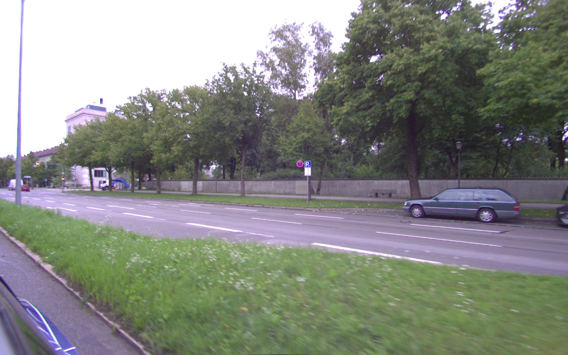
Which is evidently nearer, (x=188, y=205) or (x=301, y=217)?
(x=301, y=217)

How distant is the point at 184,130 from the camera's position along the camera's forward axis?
2913 cm

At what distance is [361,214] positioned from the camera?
16.5 meters

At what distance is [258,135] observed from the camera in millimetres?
27567

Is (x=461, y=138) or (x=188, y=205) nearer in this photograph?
(x=188, y=205)

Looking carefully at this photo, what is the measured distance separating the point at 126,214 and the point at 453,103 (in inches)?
671

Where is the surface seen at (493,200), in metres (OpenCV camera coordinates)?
(9.81, 1.07, 13.53)

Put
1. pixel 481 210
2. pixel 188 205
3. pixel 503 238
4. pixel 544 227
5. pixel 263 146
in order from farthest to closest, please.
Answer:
pixel 263 146 > pixel 188 205 > pixel 481 210 > pixel 544 227 > pixel 503 238

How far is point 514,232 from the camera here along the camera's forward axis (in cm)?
985

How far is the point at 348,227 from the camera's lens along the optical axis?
1058cm

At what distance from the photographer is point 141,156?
3540 centimetres

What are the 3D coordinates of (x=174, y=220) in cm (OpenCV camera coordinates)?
(-433, 176, 1212)

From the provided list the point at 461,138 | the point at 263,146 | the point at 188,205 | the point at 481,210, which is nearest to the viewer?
the point at 481,210

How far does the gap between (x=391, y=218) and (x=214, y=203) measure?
15330 mm

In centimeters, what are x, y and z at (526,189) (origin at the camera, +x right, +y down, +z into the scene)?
(1916, 100, 2295)

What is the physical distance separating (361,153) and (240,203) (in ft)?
83.6

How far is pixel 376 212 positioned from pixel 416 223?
14.7 ft

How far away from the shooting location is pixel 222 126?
28.1 m

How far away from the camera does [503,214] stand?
12.1 m

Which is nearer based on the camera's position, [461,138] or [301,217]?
[301,217]

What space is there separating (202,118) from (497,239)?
23148mm

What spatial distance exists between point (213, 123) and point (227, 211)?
11281 millimetres

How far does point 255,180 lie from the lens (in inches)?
1656
